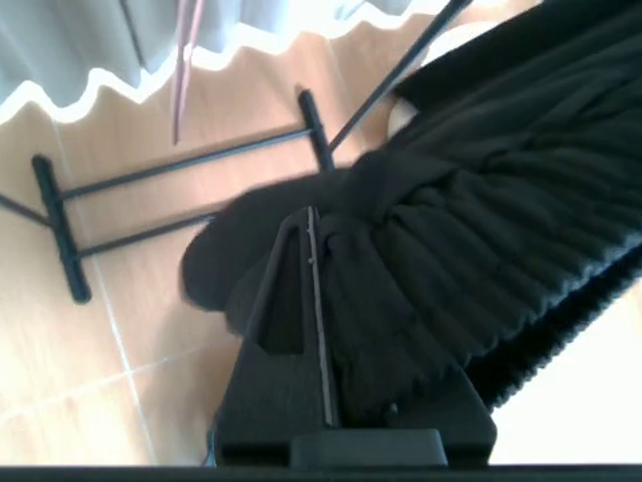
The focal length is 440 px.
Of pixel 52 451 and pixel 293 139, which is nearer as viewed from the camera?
pixel 52 451

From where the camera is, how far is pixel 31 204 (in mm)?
1124

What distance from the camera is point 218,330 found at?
1194 mm

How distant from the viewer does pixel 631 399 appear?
147.7 centimetres

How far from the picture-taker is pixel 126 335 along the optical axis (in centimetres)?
113.9

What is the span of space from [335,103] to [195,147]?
0.452 meters

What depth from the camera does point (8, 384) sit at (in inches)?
41.45

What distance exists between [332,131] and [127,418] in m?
0.992

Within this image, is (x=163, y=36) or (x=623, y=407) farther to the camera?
(x=623, y=407)

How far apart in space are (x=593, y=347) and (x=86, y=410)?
1.537 metres

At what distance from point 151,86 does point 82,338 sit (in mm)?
726

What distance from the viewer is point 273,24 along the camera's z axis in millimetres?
1239

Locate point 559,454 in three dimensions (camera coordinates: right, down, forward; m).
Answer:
(0.733, 0.657, 1.385)

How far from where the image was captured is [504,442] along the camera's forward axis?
1352 millimetres

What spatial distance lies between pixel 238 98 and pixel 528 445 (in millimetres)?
1366

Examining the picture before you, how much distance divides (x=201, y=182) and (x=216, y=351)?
0.476 m

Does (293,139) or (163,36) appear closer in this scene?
(163,36)

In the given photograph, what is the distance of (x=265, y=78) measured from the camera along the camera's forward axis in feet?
4.365

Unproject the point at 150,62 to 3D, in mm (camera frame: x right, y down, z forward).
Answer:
(-455, -478, 1144)

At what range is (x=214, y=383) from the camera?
1170 mm

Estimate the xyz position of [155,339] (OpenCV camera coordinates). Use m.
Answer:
(-0.443, 0.264, 1.155)
